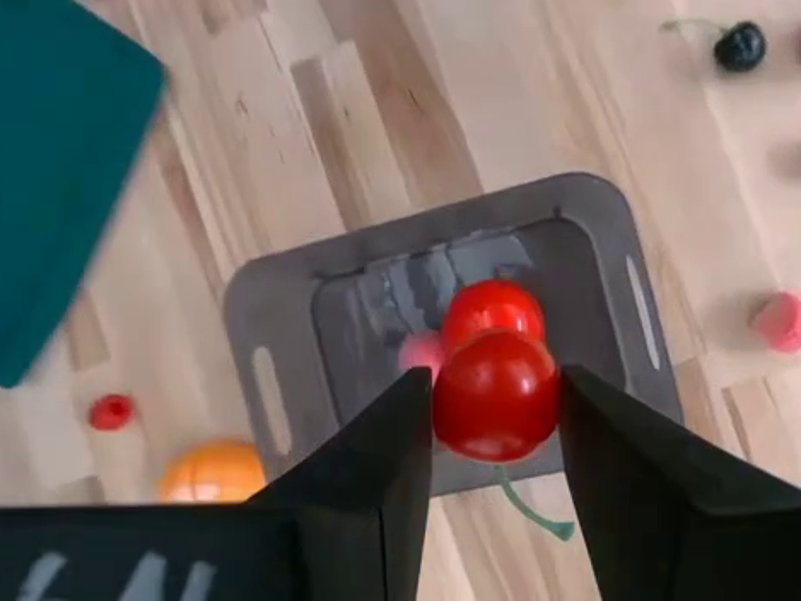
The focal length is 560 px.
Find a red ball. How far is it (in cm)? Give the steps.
Pixel: (489, 306)
Edges: (442, 321), (538, 307)
Size in pixels = sqrt((538 - 442)^2 + (321 - 307)^2) = 97 px
Actual size ≈ 5.2 cm
Distance from the camera = focal length * actual size / size in pixels = 560 * 5.2 / 97 = 30.0 cm
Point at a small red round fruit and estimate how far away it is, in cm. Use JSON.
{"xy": [494, 396], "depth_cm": 9.7}
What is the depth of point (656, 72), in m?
0.316
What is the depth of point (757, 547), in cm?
4.7
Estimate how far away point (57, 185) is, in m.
0.364
